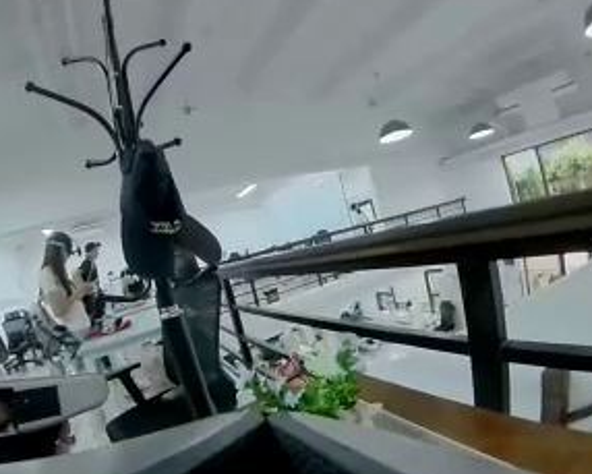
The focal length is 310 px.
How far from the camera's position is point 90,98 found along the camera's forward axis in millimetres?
3275

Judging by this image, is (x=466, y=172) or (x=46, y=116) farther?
(x=466, y=172)

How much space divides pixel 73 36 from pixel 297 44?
2645mm

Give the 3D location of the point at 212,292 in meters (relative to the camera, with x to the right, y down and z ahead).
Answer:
(-0.381, 0.253, 1.371)

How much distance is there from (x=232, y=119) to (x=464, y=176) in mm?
4576

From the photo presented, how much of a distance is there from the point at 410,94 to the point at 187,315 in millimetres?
5386

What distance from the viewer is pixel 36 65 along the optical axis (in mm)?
2307

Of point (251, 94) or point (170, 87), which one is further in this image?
point (251, 94)

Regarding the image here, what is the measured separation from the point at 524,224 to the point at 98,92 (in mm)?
4327

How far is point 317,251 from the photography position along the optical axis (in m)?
0.84

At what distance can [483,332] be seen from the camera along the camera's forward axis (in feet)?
1.59

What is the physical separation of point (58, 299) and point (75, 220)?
245.7 cm

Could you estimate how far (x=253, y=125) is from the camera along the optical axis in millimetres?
4425

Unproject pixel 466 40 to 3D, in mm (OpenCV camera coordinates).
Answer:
(2528, -2894, 3991)

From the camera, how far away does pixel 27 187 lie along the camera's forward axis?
129.68 inches

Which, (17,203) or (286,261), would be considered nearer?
(286,261)

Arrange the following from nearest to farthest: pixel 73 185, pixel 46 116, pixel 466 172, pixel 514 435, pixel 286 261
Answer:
1. pixel 514 435
2. pixel 286 261
3. pixel 46 116
4. pixel 73 185
5. pixel 466 172

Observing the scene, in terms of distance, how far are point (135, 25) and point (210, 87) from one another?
4.807 feet

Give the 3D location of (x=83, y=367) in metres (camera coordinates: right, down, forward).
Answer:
(-1.348, 0.822, 1.624)

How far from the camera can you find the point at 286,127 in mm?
4651

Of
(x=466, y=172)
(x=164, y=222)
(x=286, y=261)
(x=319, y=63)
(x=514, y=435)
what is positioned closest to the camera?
(x=514, y=435)

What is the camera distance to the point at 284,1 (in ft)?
9.97

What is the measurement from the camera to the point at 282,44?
3.74m
